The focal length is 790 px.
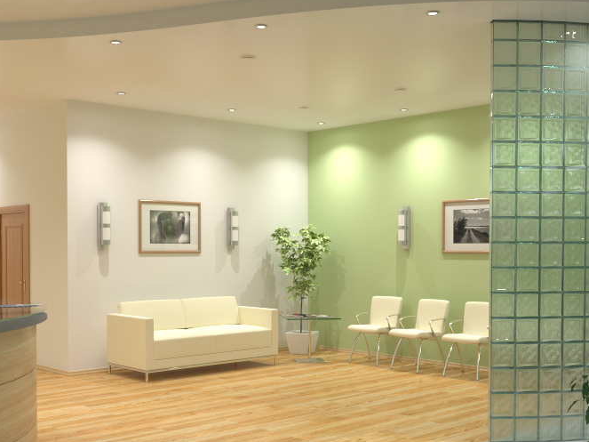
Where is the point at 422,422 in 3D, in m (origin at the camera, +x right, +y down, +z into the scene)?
(1.14, 1.80, 6.98)

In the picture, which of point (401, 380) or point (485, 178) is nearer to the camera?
point (401, 380)

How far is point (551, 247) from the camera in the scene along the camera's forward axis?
637 cm

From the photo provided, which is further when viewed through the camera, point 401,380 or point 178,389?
point 401,380

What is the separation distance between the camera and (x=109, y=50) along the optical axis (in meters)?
7.20

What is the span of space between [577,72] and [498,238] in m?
1.47

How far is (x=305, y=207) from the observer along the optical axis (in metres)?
12.3

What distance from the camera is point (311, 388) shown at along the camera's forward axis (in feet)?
28.4

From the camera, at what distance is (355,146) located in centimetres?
1163

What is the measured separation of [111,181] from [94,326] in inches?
72.1

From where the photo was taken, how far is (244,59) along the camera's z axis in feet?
24.6

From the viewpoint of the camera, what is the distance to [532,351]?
249 inches

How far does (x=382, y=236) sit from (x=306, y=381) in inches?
113

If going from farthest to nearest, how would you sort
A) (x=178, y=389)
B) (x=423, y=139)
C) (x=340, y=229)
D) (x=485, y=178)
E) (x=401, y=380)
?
(x=340, y=229) → (x=423, y=139) → (x=485, y=178) → (x=401, y=380) → (x=178, y=389)

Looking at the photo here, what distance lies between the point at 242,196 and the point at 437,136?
287 centimetres

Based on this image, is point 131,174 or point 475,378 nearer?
point 475,378

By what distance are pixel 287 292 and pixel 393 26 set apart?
585 cm

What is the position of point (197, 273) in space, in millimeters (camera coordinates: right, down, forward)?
(-1336, 723, 10800)

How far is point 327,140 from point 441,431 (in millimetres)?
6226

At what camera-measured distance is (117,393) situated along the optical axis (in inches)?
326

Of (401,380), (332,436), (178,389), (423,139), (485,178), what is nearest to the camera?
(332,436)

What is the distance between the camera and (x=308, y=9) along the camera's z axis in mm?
6085

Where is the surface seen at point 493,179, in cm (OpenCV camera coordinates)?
(157, -33, 633)
